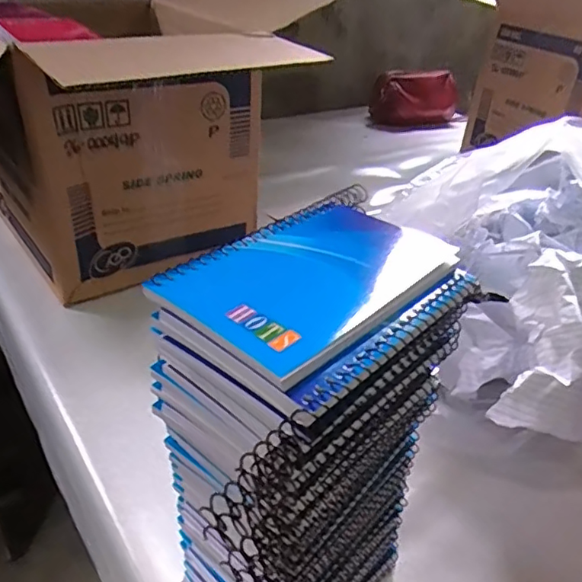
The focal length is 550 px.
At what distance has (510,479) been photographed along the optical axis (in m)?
0.47

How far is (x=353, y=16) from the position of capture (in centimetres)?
145.1

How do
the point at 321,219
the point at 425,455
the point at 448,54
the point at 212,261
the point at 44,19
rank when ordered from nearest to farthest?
1. the point at 212,261
2. the point at 321,219
3. the point at 425,455
4. the point at 44,19
5. the point at 448,54

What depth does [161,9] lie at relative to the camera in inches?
32.83

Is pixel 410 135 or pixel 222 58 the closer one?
pixel 222 58

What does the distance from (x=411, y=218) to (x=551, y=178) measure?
22.4cm

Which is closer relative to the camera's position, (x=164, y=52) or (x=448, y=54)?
(x=164, y=52)

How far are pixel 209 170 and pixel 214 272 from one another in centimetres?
44.6

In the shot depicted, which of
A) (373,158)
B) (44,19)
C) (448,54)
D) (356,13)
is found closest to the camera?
(44,19)

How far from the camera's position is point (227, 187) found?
0.70 m

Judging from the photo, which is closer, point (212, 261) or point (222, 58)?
point (212, 261)

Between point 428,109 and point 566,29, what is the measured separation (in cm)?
43.4

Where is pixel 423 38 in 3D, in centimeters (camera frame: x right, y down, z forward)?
(37.9, -72.1, 156.3)

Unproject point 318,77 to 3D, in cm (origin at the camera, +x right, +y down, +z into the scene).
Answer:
(7.6, -58.2, 149.0)

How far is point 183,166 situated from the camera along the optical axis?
642 mm

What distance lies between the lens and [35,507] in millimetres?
1285

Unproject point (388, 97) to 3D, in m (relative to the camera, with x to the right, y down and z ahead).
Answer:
(0.234, -0.465, 1.319)

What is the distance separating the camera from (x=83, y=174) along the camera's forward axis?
57.9 centimetres

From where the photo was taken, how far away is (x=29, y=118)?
534 millimetres

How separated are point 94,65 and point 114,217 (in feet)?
0.56

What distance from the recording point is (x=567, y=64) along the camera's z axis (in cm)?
94.5

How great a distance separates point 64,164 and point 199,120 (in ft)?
0.52

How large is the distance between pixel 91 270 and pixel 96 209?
0.238 ft
